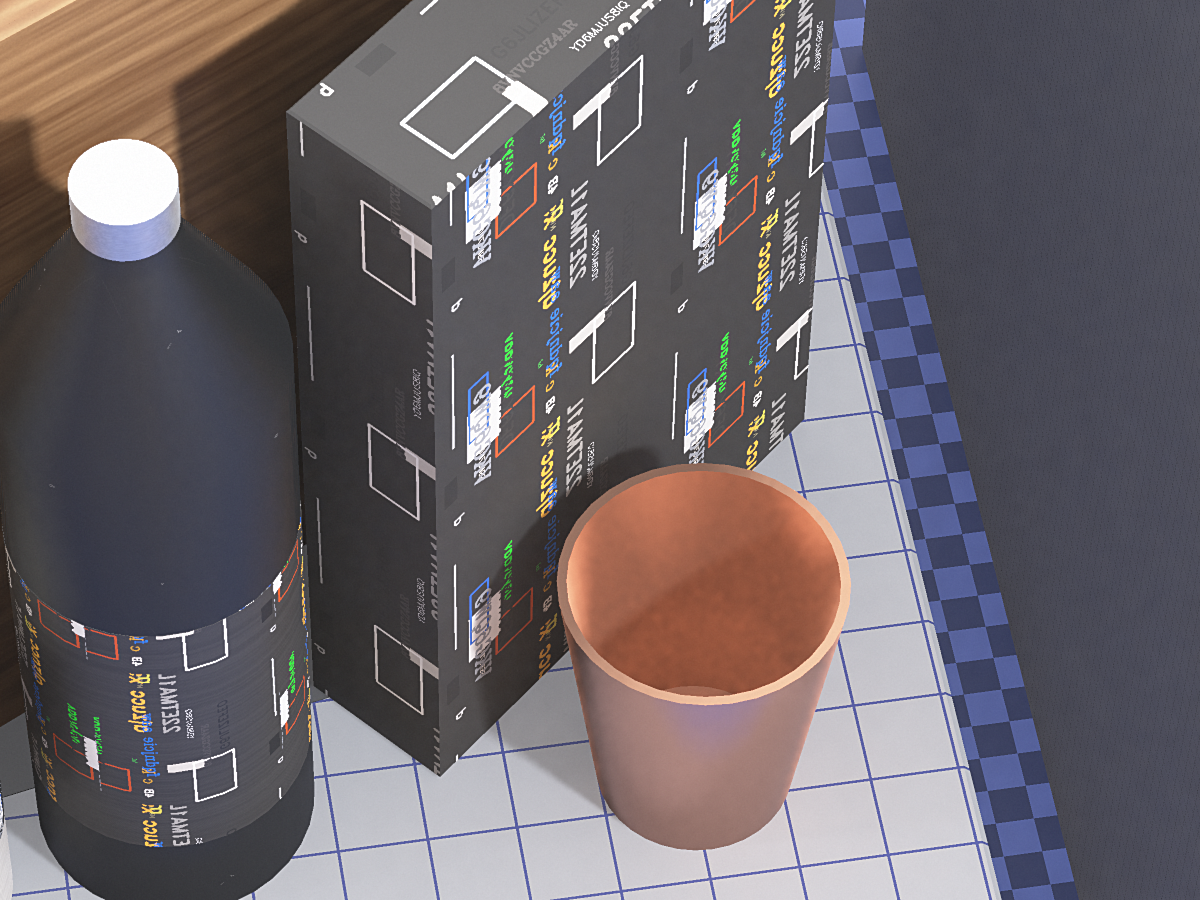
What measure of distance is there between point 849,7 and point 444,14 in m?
1.39

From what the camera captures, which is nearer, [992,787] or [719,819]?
[719,819]

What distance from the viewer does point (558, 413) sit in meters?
1.70

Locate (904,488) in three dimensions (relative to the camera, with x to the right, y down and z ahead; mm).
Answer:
(151, 19, 2781)

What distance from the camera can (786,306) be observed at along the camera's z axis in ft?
5.90

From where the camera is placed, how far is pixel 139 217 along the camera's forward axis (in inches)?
59.79

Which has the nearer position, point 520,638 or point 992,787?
point 520,638

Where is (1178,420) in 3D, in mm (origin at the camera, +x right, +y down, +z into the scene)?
(236, -12, 2289)

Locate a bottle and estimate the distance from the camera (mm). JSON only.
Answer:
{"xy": [155, 546], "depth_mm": 1590}

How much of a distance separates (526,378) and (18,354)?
171mm

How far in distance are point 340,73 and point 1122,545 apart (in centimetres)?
92.3

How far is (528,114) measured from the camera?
5.140 feet

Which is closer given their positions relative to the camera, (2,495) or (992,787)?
(2,495)

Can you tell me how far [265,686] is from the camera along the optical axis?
1.67 m

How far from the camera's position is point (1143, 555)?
94.21 inches

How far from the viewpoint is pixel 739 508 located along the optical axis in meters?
1.74

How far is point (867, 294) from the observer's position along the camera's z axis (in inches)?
112.27

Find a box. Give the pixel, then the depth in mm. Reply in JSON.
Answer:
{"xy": [534, 313], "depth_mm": 1642}

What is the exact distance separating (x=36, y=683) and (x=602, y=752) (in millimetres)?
183
